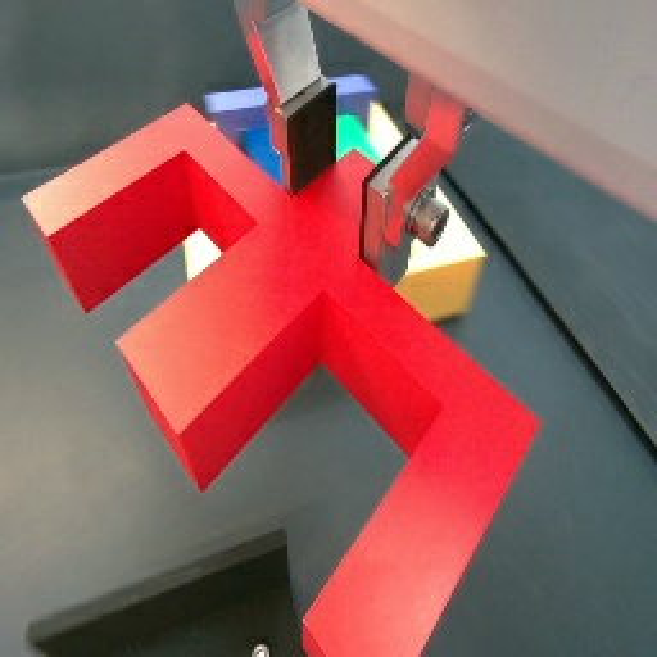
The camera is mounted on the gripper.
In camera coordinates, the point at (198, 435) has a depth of 4 inches.
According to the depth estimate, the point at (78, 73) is 17 inches from the camera.
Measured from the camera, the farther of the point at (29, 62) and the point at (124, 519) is the point at (29, 62).
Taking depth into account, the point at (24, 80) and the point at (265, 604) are 19 inches apart.
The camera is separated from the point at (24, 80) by 17 inches.
